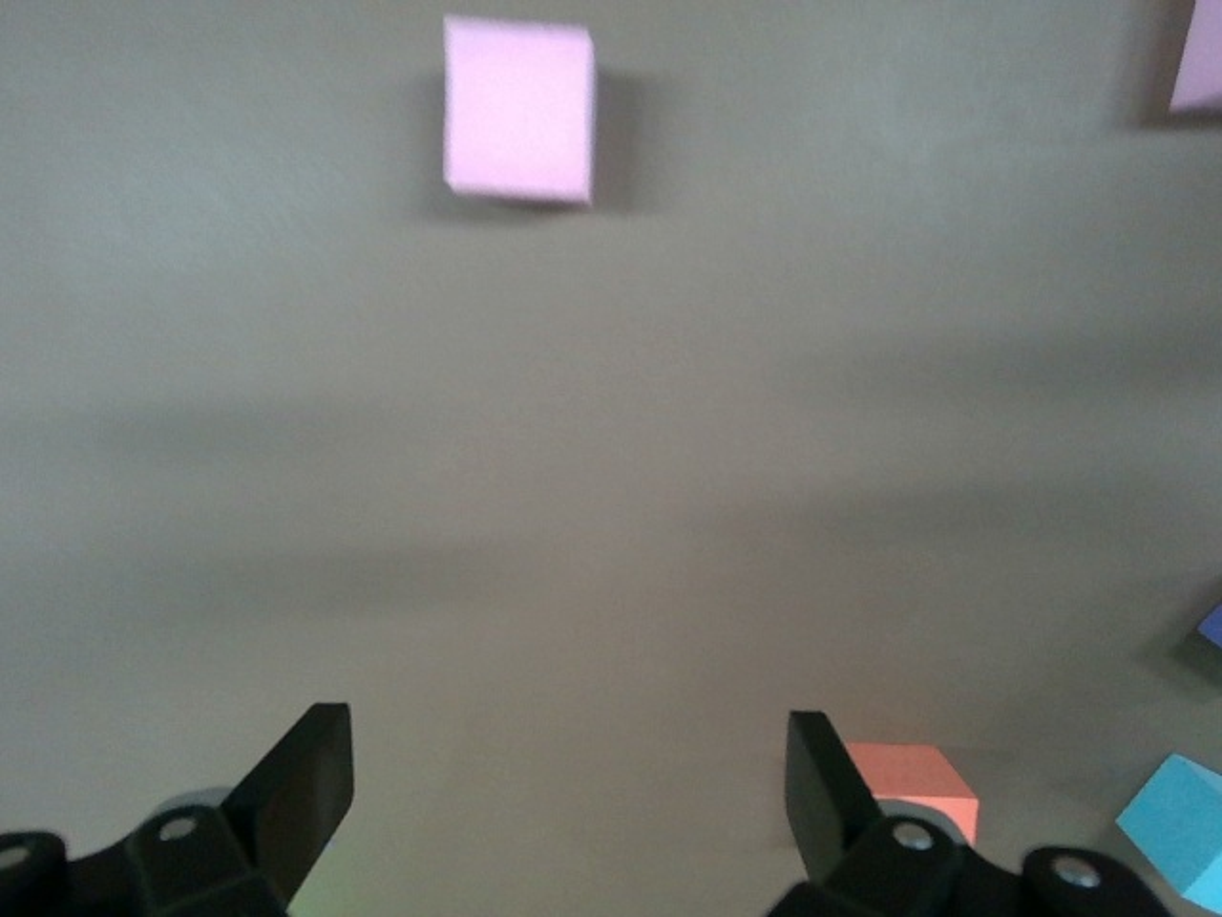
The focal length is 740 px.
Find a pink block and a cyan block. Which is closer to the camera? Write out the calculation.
Pink block: at (518, 109), depth ≈ 30.4 cm
Cyan block: at (1177, 812), depth ≈ 43.4 cm
Depths: 30.4 < 43.4
Answer: pink block
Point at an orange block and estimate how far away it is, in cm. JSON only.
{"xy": [915, 784], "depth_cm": 41.6}
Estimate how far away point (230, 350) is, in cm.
38.9
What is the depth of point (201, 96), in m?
0.356
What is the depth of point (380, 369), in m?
0.392
